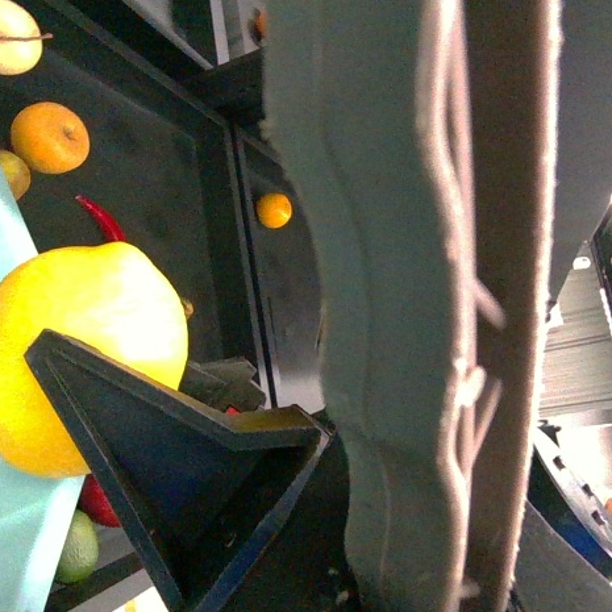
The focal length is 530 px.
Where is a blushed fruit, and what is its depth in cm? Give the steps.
Pixel: (50, 138)
Edge pixels: (26, 163), (75, 113)
Apparent size = sqrt((75 - 26)**2 + (163 - 113)**2) = 70 px
True size ~ 8.3 cm
Depth = focal length * true size / apparent size = 530 * 8.3 / 70 = 62.8 cm
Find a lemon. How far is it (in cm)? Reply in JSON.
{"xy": [103, 295], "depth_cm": 14.9}
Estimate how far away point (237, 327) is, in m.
0.914
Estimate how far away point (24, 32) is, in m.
0.571
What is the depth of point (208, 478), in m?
0.129
